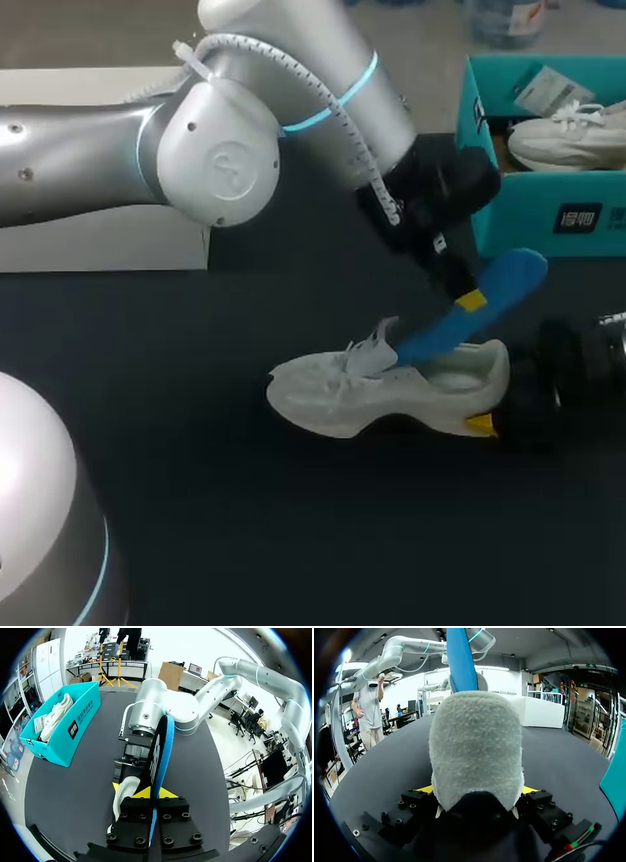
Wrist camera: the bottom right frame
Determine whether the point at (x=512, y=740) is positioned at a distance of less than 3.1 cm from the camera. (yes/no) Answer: No
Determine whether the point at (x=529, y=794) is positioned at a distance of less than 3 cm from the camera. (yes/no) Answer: No
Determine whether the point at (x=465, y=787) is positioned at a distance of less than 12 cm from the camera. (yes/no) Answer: Yes
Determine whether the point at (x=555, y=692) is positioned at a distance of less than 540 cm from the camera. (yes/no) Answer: Yes
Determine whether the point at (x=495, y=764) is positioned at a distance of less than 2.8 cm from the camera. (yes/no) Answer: No
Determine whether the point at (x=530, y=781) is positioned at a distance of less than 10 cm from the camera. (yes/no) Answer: No
